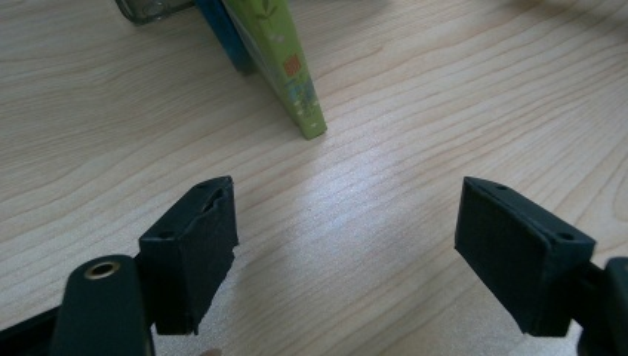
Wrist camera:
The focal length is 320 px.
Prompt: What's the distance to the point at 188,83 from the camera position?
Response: 16.1 centimeters.

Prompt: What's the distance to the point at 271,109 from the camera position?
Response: 15.1 centimeters.

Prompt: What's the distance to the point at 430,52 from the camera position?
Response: 17.5 centimeters.

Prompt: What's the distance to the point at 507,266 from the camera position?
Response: 7.3 centimeters.

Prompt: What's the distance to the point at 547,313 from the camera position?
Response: 6.4 centimeters.

